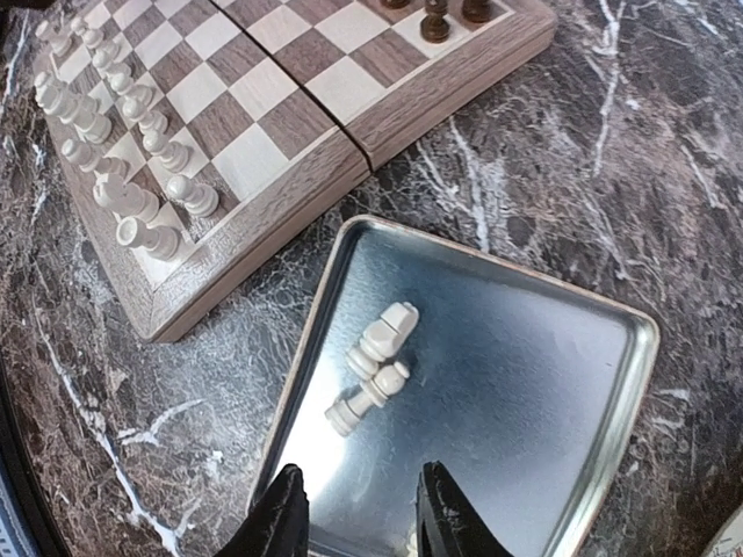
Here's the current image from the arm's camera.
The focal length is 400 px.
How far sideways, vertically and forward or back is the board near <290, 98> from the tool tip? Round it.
Left: 4 centimeters, up: 9 centimeters, forward: 14 centimeters
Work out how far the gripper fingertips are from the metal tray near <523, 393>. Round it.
11 centimeters
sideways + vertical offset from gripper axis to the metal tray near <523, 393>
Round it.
Right: 8 centimeters, down: 4 centimeters
